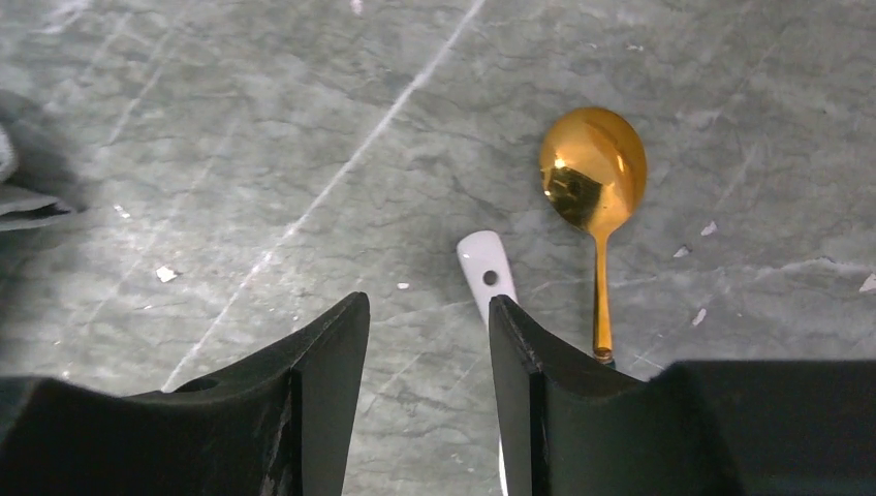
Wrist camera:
A gripper heading camera-left to come level with the gold spoon at 594,164 halts here. Which error is this, overshot or stopped short?

Overshot.

Measuring sideways from the gold spoon at 594,164, which edge of the frame, left or right, could a ruler reach only in the longest distance?

Left.

